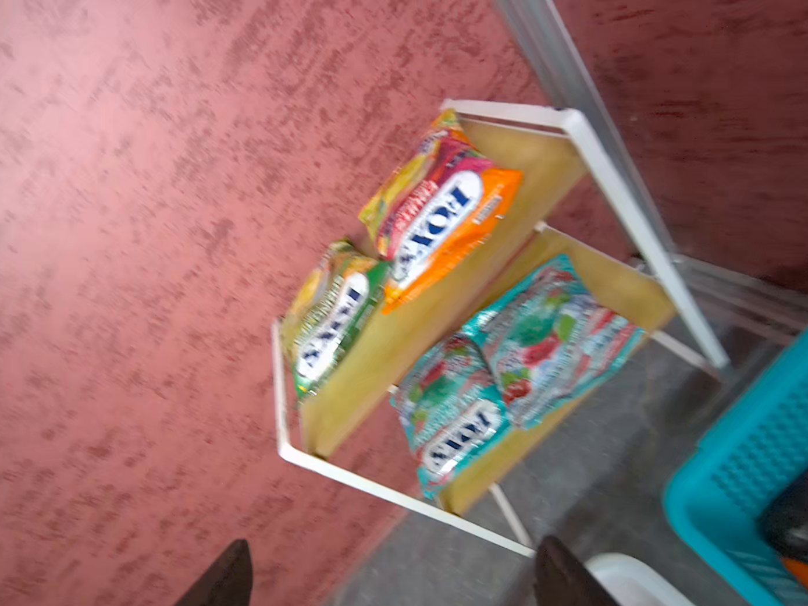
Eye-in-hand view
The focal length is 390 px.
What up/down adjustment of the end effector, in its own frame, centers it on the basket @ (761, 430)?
Down by 116 millimetres
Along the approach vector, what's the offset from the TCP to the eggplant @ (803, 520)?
150 millimetres
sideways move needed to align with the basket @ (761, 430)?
Right by 303 millimetres
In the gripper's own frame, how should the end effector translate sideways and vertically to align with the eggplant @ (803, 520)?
Right by 330 millimetres / down by 170 millimetres
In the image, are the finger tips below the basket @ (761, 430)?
Yes
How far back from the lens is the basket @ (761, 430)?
315 millimetres
